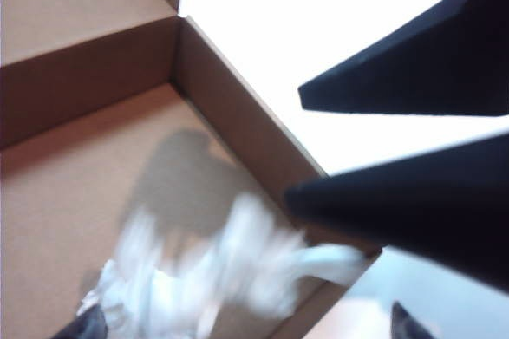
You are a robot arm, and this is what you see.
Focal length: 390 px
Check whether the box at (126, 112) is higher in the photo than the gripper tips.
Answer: yes
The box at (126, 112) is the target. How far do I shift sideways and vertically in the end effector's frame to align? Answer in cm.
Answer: left 9.9, down 2.1
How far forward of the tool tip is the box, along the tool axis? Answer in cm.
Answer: 18.3
